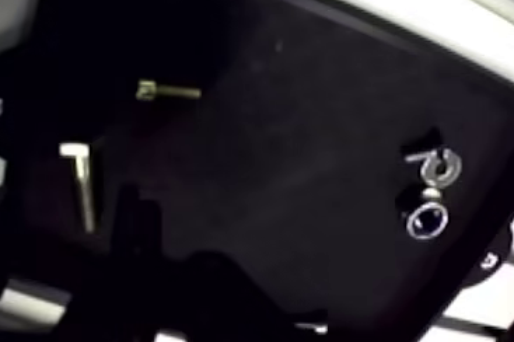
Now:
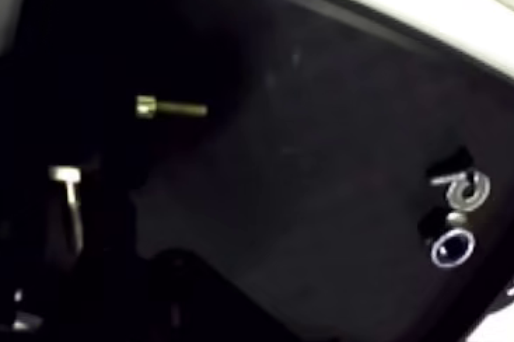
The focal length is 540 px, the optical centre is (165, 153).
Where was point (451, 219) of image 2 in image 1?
[426, 194]
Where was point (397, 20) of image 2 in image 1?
[370, 13]
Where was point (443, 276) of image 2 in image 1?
[419, 248]
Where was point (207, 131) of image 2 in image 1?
[200, 109]
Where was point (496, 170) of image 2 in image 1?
[467, 149]
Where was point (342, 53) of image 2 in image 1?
[321, 43]
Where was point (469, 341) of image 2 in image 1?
[447, 314]
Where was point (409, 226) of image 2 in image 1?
[386, 200]
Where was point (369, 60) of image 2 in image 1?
[345, 49]
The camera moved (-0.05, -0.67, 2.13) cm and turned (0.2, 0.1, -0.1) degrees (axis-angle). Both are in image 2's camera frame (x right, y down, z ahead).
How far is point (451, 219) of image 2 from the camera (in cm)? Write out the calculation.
Same point in image 1: (426, 194)
Lens distortion: too large to triangulate
Depth by eye ≈ 17.3 cm
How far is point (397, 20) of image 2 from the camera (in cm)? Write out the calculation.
Same point in image 1: (370, 13)
Lens distortion: too large to triangulate
Depth by eye ≈ 15.0 cm
